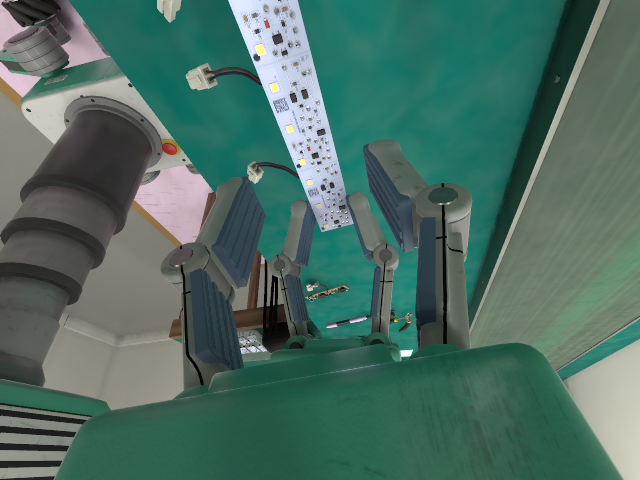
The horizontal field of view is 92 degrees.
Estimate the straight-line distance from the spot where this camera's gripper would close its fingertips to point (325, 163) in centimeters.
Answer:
6.3

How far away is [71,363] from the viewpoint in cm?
243.8

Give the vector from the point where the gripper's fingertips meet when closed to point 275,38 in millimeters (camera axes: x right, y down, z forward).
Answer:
(-15, -64, 1)

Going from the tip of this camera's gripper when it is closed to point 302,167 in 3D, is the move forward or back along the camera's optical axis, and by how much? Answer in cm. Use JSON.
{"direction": "forward", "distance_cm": 5.7}

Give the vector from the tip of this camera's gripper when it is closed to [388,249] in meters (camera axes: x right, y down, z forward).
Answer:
(0.044, 0.023, 0.060)

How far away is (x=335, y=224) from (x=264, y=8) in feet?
0.452

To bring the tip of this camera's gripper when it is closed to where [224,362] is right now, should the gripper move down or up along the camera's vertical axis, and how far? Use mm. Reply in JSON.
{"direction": "down", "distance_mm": 48}

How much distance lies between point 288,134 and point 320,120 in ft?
0.060

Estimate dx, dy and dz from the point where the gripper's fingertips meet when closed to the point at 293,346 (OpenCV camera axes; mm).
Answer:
(-12, 81, 59)

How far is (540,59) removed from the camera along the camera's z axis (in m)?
0.279

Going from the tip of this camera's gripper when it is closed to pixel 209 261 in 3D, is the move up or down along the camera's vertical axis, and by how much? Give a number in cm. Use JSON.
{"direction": "down", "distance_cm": 2.4}

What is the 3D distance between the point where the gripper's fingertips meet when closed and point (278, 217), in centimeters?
32.2

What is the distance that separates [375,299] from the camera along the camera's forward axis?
7.15 inches

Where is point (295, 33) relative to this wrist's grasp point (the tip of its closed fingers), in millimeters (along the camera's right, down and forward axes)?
(-7, -67, 2)

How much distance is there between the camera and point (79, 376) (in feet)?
8.140

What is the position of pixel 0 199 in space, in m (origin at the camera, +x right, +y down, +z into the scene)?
(-1.463, -0.185, 1.426)

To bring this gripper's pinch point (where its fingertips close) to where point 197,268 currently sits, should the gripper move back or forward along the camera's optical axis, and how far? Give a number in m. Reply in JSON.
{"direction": "back", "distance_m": 0.031}

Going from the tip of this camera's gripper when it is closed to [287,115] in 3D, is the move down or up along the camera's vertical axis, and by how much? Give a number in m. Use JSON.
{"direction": "up", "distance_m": 0.045}

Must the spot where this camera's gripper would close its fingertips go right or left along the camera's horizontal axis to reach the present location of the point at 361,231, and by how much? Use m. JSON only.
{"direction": "right", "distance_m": 0.029}
